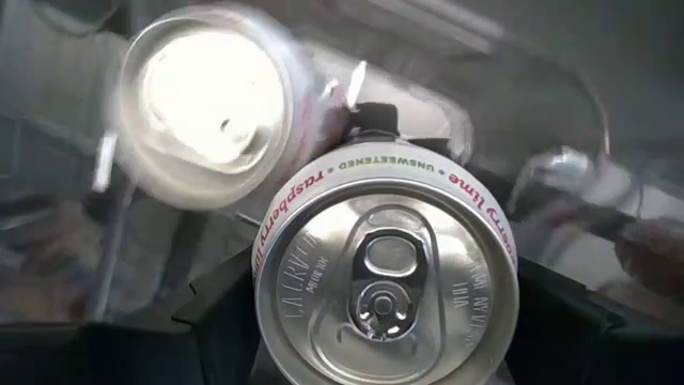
### What is the depth separation between the can at x=386, y=280 and the surface at x=500, y=190, the farther of the two? (in millimetres) A rough figure will do. Write numbers in words.
one hundred fifty millimetres

### Which has more distance from the camera: the surface at x=269, y=279 or the surface at x=27, y=163?
the surface at x=27, y=163

### How far do you reckon the can at x=386, y=280 is from the surface at x=46, y=204? (in millimetres) A rough figure will do. Write numbers in words.
two hundred ninety-three millimetres

### So how far away from us is the surface at x=131, y=73 in this picture? (in millimetres) A rough figure will do. Write numbers in words.
one hundred two millimetres

### Assess if the surface at x=316, y=198 is at a larger distance from the camera than the surface at x=577, y=258.
no

### So how far is the surface at x=131, y=73 from the surface at x=500, y=190? (in millimetres) A rough figure will do. Write numbers in words.
two hundred nine millimetres

